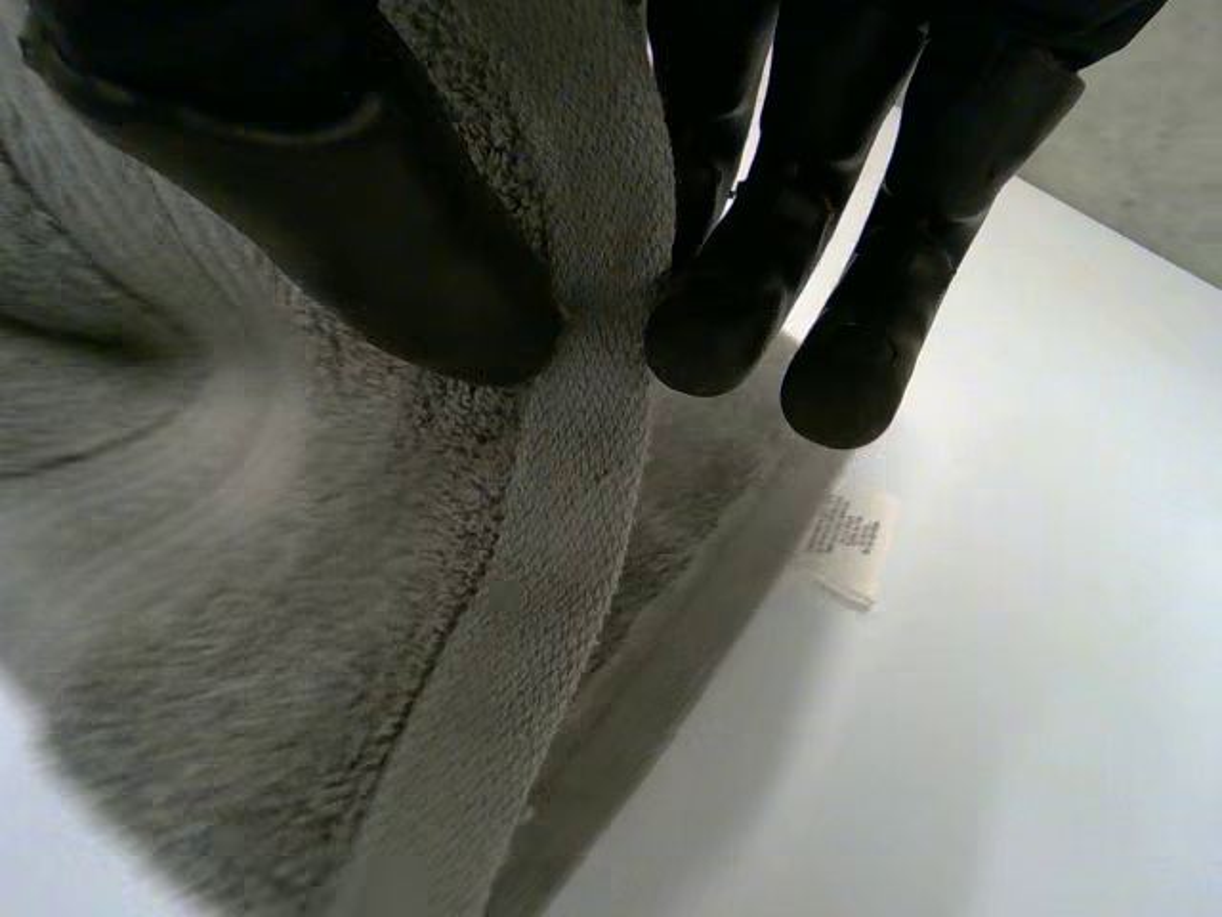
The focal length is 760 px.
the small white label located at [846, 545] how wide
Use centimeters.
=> I'd say 2.4 centimeters.
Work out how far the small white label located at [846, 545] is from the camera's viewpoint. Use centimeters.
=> The small white label located at [846, 545] sits about 21.7 centimeters away.
